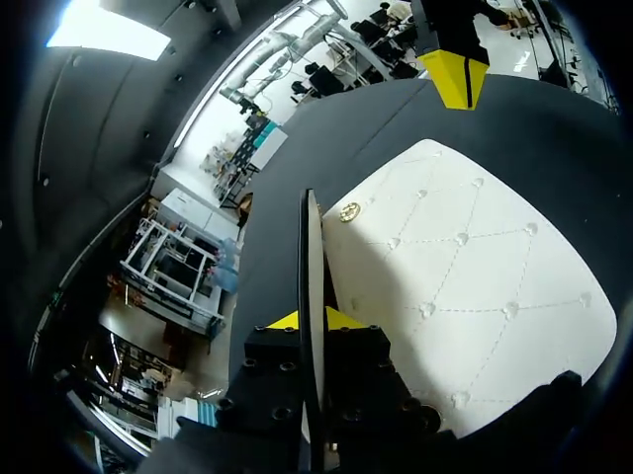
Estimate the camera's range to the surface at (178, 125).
3.92 m
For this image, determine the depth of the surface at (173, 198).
4.15 m
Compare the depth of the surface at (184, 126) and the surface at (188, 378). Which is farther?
the surface at (184, 126)
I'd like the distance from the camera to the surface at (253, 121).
4.43 m
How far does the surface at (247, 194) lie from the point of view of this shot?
5.06 m
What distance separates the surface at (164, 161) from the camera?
4.37 m
